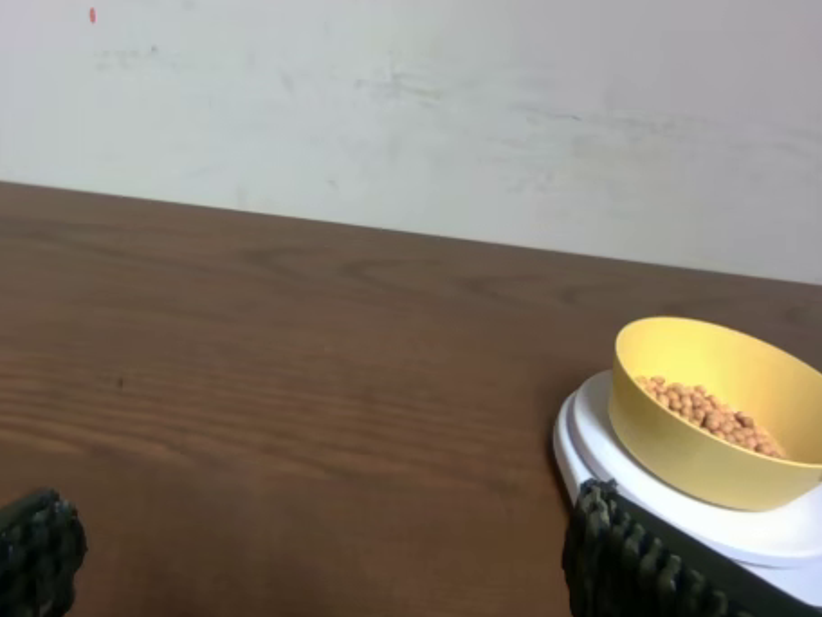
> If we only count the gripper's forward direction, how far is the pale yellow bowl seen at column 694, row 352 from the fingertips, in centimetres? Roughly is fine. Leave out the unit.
24
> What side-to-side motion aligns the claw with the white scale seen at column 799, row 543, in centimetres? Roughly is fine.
right 22
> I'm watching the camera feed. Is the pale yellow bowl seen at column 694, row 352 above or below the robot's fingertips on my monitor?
above
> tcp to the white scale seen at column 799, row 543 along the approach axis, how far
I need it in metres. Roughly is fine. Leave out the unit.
0.13
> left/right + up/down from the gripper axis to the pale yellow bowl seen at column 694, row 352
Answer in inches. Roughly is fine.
right 9; down 4
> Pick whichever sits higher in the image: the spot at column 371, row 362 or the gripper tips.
the spot at column 371, row 362
